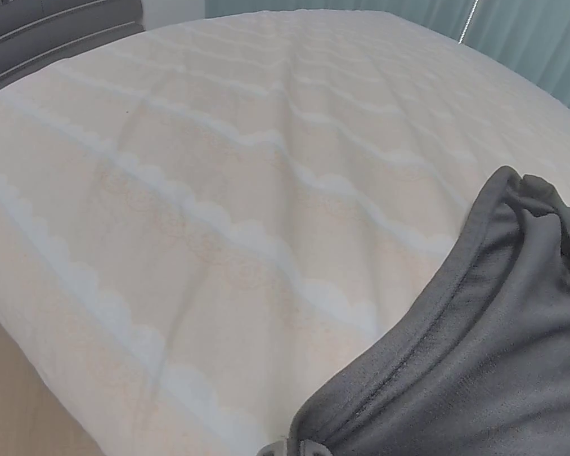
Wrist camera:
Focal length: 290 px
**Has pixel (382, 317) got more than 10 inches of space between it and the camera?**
no

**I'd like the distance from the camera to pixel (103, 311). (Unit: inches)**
~4.9 inches

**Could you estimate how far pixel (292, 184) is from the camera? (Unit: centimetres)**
~19.3 centimetres

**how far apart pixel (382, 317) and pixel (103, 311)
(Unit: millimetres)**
~138 millimetres

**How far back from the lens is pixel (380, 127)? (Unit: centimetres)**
~26.7 centimetres

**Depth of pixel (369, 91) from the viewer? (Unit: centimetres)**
~32.9 centimetres

